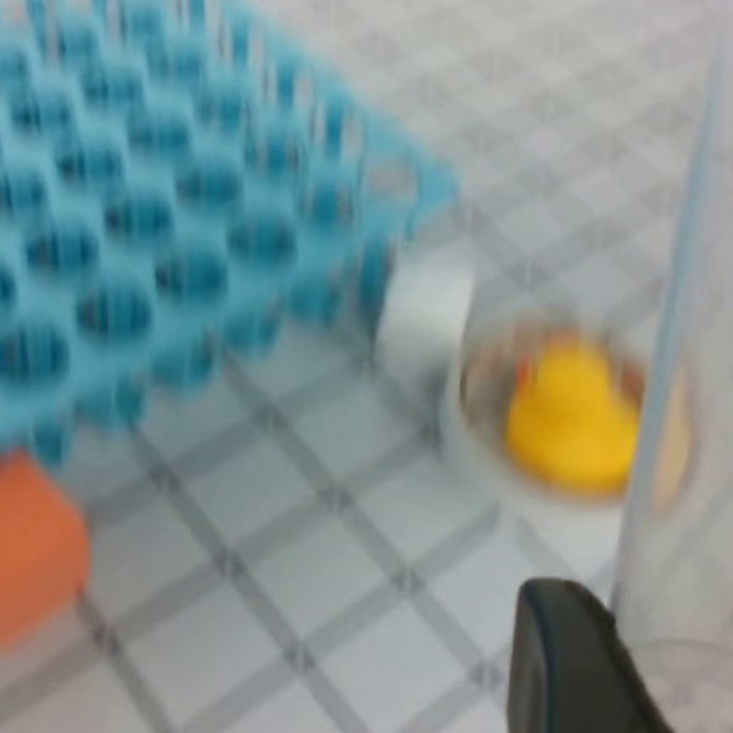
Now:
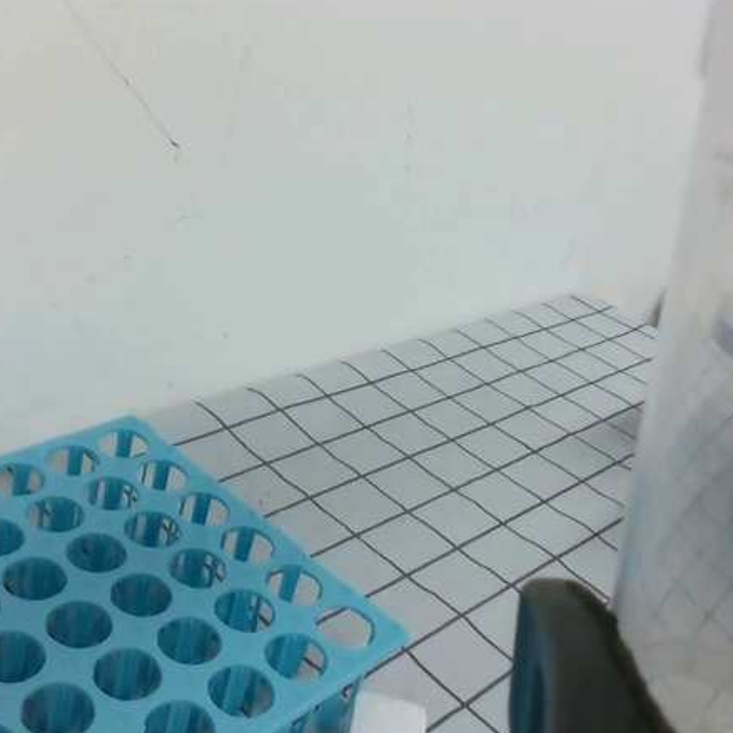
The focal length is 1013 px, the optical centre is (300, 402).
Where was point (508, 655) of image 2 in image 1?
[586, 221]
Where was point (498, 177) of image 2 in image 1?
out of view
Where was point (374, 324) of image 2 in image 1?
out of view
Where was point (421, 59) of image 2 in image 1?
out of view
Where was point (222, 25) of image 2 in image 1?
out of view
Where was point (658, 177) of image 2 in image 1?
out of view
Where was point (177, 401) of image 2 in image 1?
out of view
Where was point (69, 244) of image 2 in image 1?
out of view
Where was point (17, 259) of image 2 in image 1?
out of view
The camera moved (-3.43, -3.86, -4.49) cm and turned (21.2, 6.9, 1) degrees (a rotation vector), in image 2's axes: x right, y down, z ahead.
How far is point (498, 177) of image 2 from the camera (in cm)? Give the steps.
In image 1: out of view, so can't triangulate
Estimated depth ≈ 80.4 cm
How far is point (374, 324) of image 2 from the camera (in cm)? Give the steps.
In image 1: out of view, so can't triangulate
Estimated depth ≈ 79.6 cm
